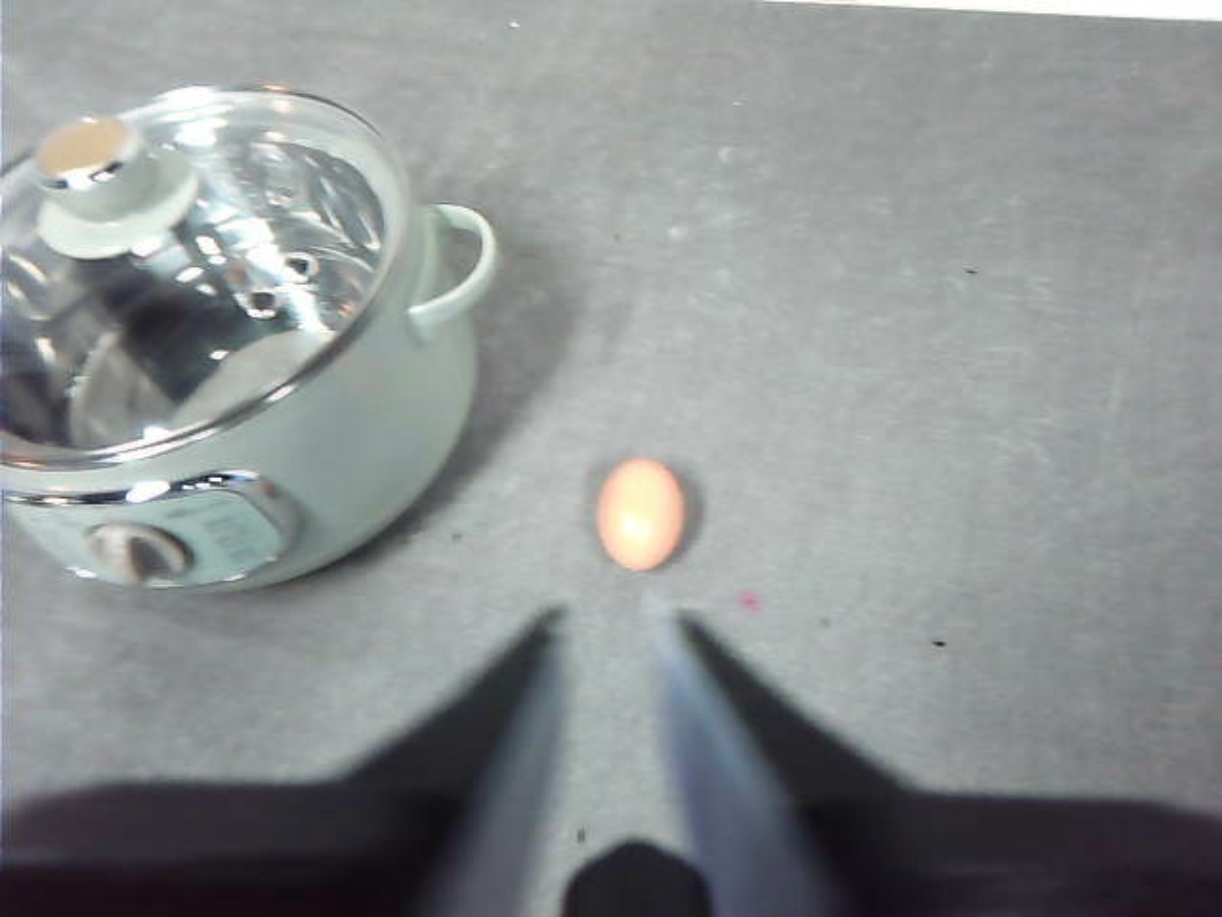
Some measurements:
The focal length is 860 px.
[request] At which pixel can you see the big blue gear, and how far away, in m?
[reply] I can't spot any big blue gear.
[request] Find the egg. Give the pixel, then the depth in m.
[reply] (640, 514), 0.416 m
